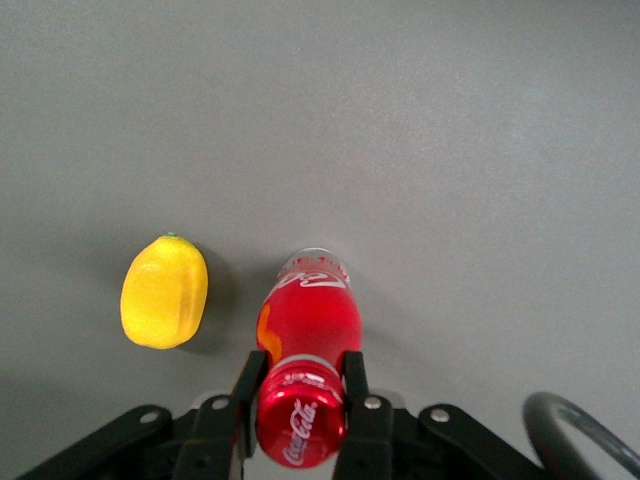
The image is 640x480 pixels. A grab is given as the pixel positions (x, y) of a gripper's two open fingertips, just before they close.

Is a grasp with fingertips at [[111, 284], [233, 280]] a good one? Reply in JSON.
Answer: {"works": true}

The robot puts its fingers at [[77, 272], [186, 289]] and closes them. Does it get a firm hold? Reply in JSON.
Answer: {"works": false, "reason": "finger_hits_object"}

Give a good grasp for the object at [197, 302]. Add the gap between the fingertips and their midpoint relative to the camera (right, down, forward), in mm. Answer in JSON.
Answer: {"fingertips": [[145, 228], [192, 345]], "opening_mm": 87, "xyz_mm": [-106, 33, 262]}

